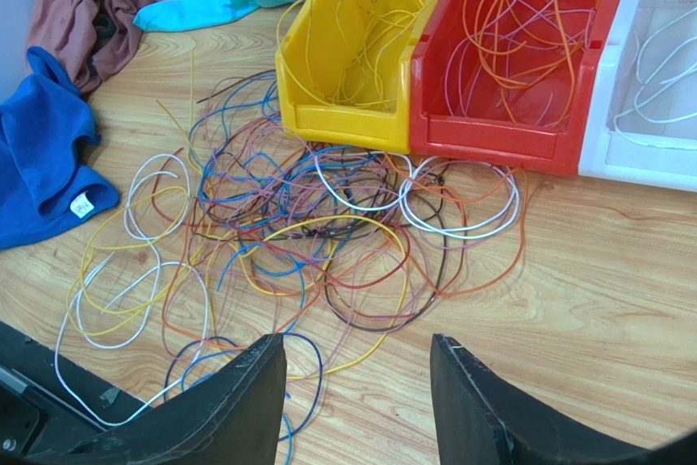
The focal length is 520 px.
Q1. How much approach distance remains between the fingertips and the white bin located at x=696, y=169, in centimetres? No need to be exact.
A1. The white bin located at x=696, y=169 is 16 cm ahead.

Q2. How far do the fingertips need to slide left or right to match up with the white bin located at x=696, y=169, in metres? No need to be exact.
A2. That's 0.20 m right.

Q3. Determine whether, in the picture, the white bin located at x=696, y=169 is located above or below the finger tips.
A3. In the picture, the white bin located at x=696, y=169 is above the finger tips.

